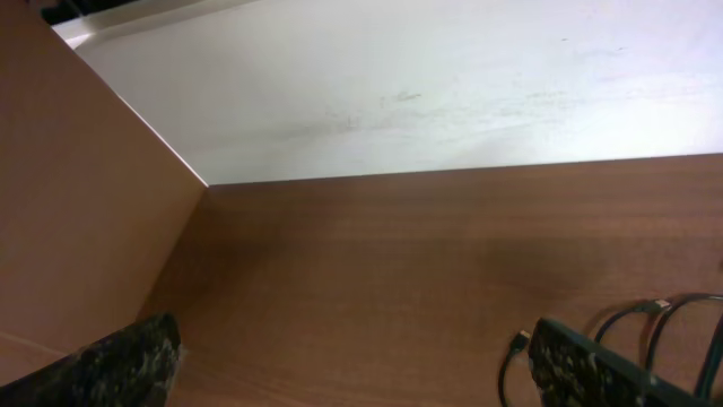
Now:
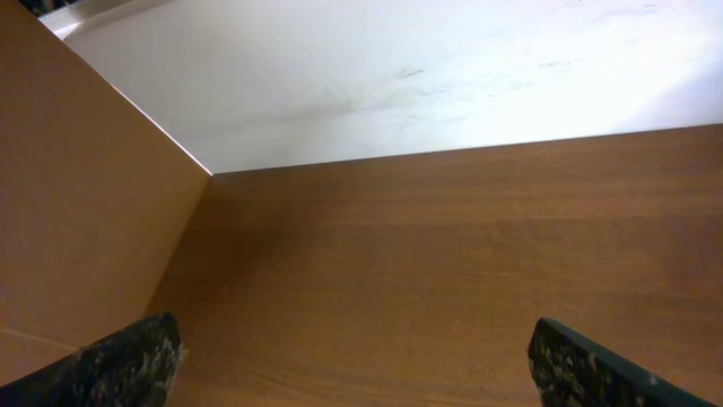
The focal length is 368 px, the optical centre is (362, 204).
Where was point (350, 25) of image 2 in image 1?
[355, 50]
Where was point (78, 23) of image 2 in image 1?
[91, 34]
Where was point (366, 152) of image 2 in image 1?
[362, 169]
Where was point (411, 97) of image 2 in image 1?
[408, 119]
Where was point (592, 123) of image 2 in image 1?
[574, 150]
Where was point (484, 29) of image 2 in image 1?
[478, 60]
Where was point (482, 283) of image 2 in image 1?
[473, 295]
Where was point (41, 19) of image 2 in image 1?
[54, 29]
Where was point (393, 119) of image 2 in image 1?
[390, 138]
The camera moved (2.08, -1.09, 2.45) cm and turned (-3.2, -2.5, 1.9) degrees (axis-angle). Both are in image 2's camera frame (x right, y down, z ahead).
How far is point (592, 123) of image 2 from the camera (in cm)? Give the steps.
Same point in image 1: (574, 150)
Lens distortion: small
Corrected for the turn = (574, 150) rotated by (3.2, 2.5, -1.9) degrees = (596, 119)
Parallax in x = 596 - 592 = 4 px, too small to triangulate
Estimated depth ≈ 55.1 cm
